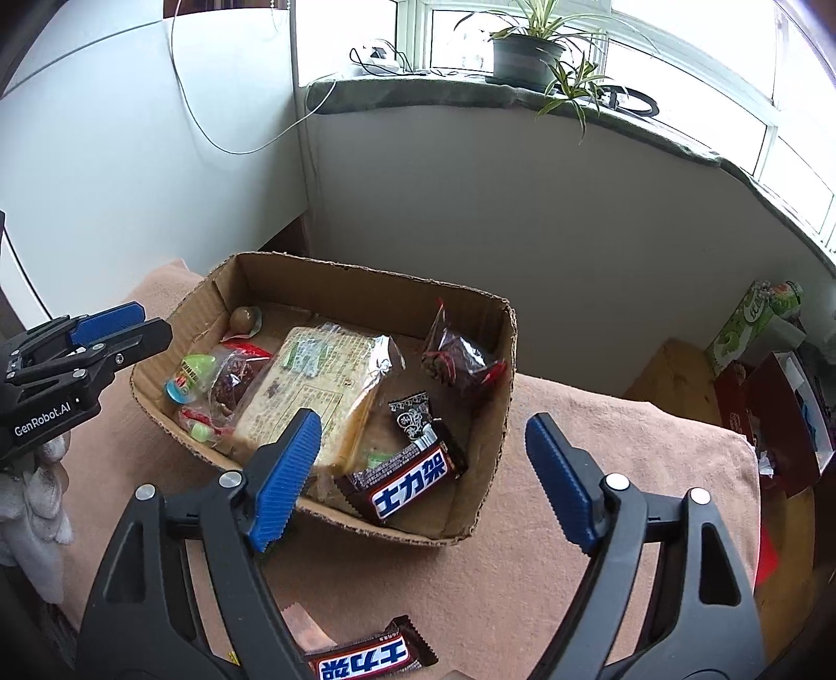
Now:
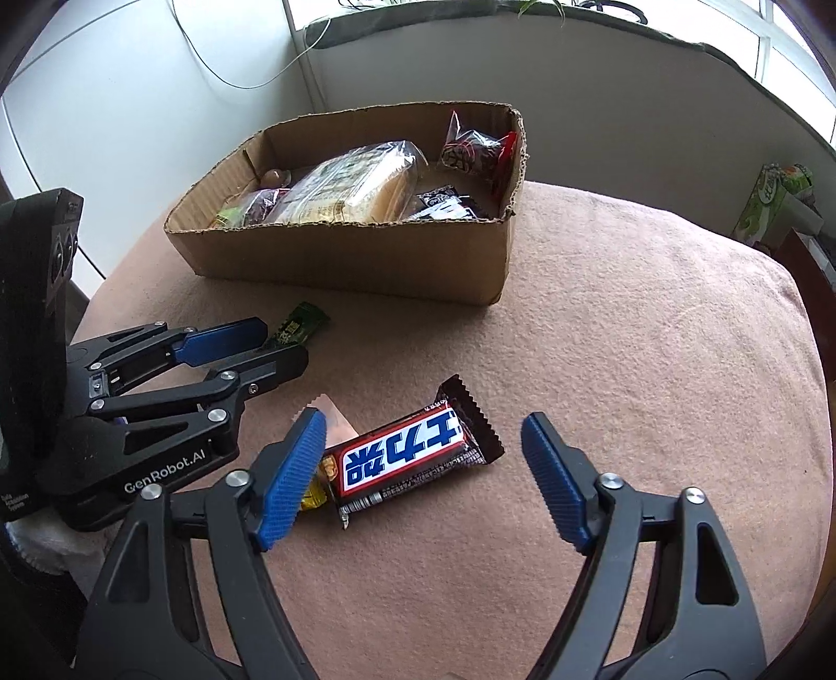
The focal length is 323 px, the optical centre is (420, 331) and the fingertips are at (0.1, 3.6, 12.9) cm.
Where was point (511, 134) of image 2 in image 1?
[499, 362]
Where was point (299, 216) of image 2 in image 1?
[267, 426]
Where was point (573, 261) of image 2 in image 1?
[533, 493]
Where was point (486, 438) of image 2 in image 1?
[425, 654]
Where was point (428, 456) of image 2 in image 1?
[381, 669]
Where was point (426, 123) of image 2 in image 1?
[410, 303]
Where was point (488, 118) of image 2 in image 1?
[478, 316]
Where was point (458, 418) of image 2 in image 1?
[405, 645]
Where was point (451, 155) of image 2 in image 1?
[431, 368]
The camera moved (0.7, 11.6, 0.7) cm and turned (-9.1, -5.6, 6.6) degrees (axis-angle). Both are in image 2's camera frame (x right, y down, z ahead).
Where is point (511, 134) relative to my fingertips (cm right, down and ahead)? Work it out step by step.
Same point in image 1: (499, 362)
Lens distortion: too large to triangulate
Depth by eye ~ 18.6 cm
Right of the camera ~ 6.3 cm
Down from the camera ~ -13.5 cm
From the fingertips = (right, down, depth) - fingertips = (6.3, -13.5, 18.6) - (0.1, 3.6, 12.9) = (6.2, -17.1, 5.7) cm
Between the fingers? no
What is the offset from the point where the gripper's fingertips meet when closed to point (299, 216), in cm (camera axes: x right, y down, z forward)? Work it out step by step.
Same point in image 1: (267, 426)
Lens distortion: too large to triangulate
Depth by eye ~ 17.7 cm
Right of the camera ~ -7.3 cm
Down from the camera ~ -6.9 cm
From the fingertips = (right, down, depth) - fingertips = (-7.3, -6.9, 17.7) - (0.1, 3.6, 12.9) = (-7.4, -10.5, 4.8) cm
Between the fingers? no
